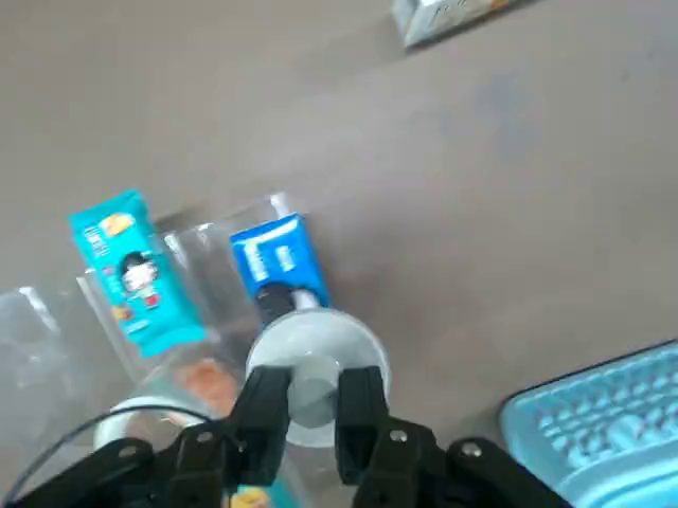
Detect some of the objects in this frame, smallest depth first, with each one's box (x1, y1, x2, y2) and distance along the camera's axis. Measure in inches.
- blue snack packet: [69, 190, 207, 357]; 11.7 in
- light blue plastic tray: [501, 341, 678, 508]; 12.8 in
- blue snack packet: [230, 214, 331, 325]; 13.4 in
- clear plastic container: [0, 280, 131, 491]; 17.4 in

